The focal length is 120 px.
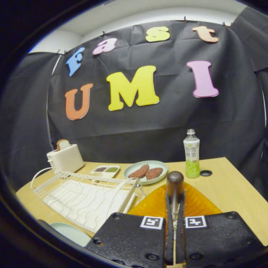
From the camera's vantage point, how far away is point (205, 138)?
0.62m

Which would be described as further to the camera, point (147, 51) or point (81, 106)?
point (81, 106)

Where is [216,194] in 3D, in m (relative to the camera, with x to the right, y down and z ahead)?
(0.232, 0.220, 0.259)

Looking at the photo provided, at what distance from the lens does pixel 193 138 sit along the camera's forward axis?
0.39 metres

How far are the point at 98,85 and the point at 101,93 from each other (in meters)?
0.10

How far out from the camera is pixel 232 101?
0.52 meters

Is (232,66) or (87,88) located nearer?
(232,66)

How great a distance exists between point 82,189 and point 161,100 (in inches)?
26.95

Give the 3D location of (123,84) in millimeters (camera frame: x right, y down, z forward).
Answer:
(-98, -383, 762)

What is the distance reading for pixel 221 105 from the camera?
554 mm

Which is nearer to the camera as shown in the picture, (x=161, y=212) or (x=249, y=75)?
(x=161, y=212)

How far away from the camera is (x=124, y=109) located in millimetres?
778

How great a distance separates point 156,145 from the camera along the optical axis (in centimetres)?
73.6

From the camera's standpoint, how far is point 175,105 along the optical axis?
2.168 ft

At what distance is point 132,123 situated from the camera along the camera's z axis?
0.77 meters

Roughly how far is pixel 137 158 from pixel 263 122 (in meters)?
0.90

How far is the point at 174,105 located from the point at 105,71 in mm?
613
